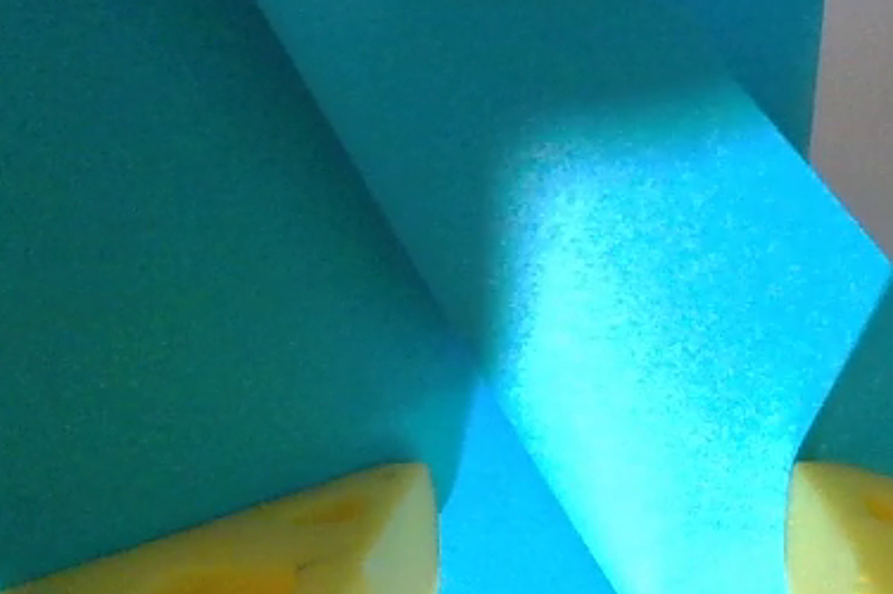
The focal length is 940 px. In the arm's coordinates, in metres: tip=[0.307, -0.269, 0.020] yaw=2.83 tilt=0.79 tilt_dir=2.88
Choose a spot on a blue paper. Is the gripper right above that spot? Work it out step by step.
Blue paper: pixel (649, 272)
Where the gripper would land: (603, 506)
Offset right in the image ≈ 0.000 m
Offset up in the image ≈ 0.029 m
Image right, in the arm's axes = (cos(yaw), sin(yaw)) = (cos(2.83), sin(2.83)) = (-0.952, 0.307)
Image up, in the arm's axes = (-sin(yaw), cos(yaw)) = (-0.307, -0.952)
Move = offset right × image right + offset up × image up = 0.000 × (-0.952, 0.307) + 0.029 × (-0.307, -0.952) = (-0.009, -0.028) m
Goal = tip + move = (0.307, -0.269) + (-0.009, -0.028) = (0.298, -0.297) m
Distance to move = √((-0.009)² + (-0.028)²) = 0.029 m
Lined up (within 0.02 m)? 0.029 ≥ 0.02, so no
